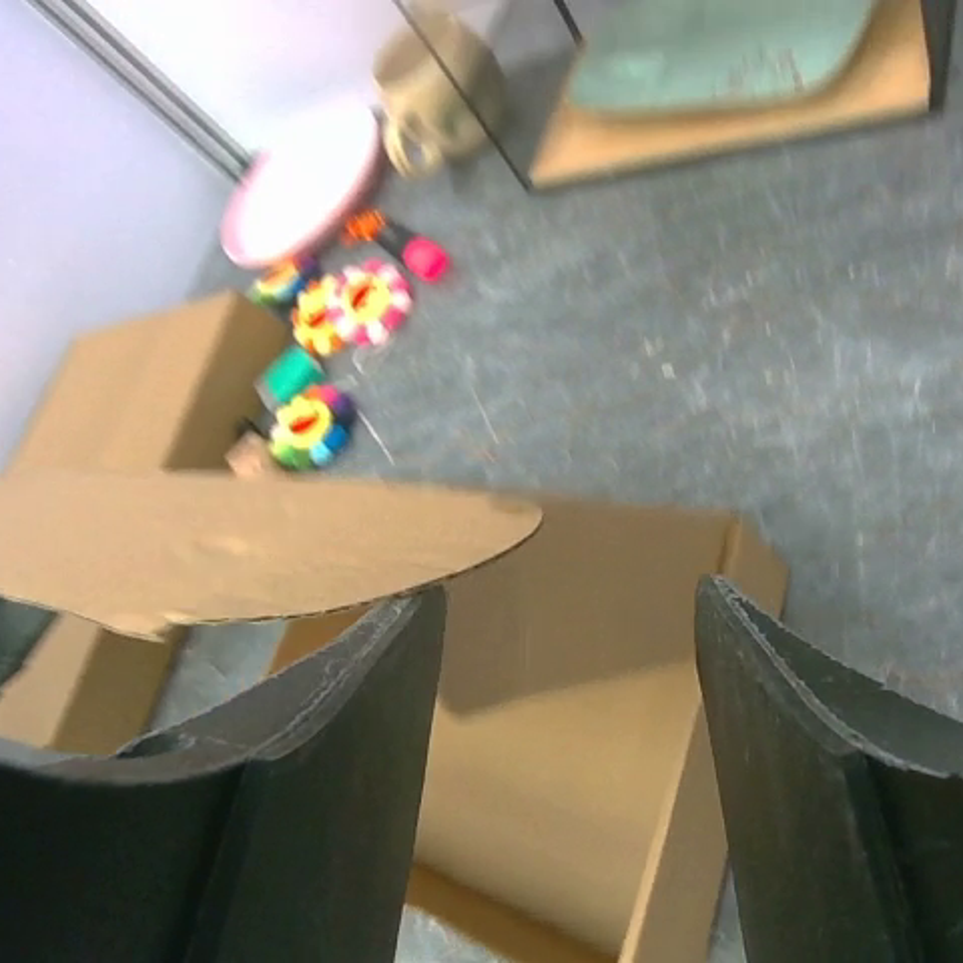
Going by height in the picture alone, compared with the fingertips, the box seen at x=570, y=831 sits lower.
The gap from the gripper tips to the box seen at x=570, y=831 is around 26.8 cm.
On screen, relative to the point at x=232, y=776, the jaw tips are higher.
